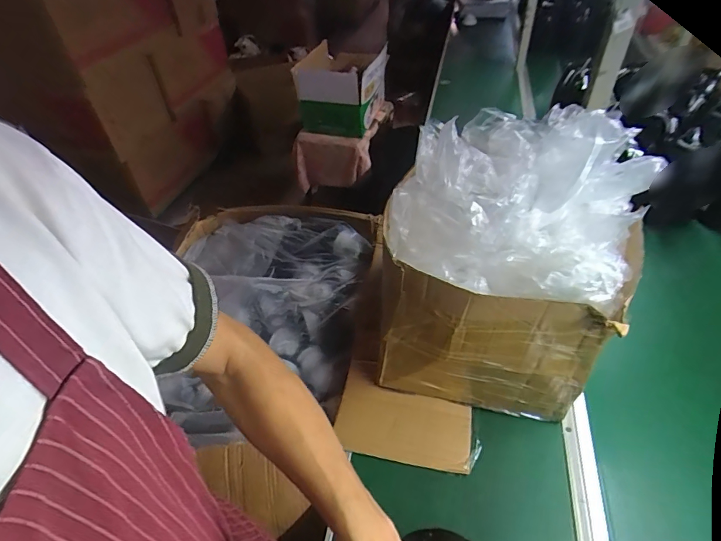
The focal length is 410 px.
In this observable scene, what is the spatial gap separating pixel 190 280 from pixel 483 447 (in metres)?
0.523

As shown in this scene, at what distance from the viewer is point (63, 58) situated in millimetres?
1530

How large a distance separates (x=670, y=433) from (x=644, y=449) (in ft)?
0.159

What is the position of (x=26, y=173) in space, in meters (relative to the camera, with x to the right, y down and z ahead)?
(-0.161, -0.047, 0.199)

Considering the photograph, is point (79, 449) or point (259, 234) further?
point (259, 234)

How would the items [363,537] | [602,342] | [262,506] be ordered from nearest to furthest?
[363,537] < [602,342] < [262,506]

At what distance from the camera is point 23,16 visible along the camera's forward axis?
1.477 meters

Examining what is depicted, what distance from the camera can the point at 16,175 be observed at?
193 millimetres

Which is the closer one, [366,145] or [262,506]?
[262,506]

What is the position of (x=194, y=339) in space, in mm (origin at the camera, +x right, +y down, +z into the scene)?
(-126, 53, 315)

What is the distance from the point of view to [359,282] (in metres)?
0.910

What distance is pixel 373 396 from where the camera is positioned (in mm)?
705

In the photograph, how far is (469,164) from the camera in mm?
524

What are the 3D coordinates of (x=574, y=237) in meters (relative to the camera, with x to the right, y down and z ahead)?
(0.273, -0.042, 0.526)

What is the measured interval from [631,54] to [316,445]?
123.7 cm

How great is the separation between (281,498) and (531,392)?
42.2 centimetres

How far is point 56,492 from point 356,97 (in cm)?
153.1

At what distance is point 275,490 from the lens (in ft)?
2.149

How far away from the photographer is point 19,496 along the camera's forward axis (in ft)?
0.546

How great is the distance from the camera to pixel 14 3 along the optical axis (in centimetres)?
147.0

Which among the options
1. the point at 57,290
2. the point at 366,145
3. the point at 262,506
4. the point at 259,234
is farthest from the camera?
the point at 366,145

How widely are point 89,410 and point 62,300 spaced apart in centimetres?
5.5

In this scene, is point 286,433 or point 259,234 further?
point 259,234
